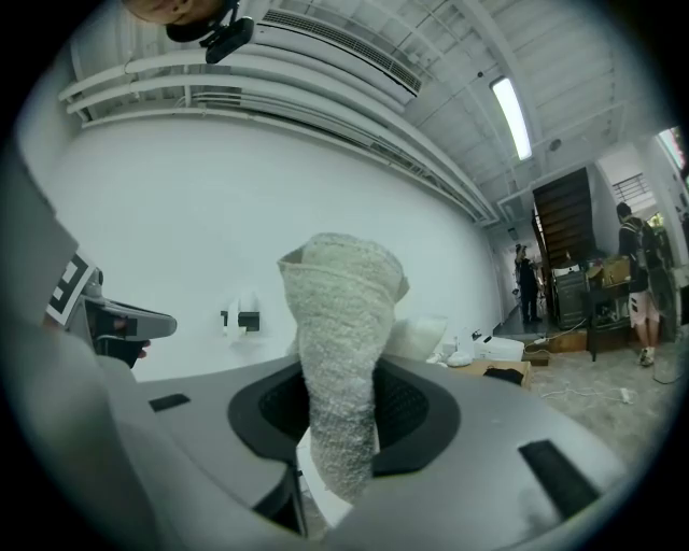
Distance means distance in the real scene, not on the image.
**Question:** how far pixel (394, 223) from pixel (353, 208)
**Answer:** 46.2 cm

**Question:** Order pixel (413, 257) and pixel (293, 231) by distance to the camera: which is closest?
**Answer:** Pixel (293, 231)

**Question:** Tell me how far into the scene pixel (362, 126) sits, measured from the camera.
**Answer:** 117.0 cm

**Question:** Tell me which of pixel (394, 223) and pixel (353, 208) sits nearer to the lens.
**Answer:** Pixel (353, 208)

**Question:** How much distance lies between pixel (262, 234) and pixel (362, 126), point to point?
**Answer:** 129.4 cm

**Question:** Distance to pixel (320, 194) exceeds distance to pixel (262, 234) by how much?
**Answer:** 26.7 cm

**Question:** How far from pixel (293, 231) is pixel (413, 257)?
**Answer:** 113.6 cm

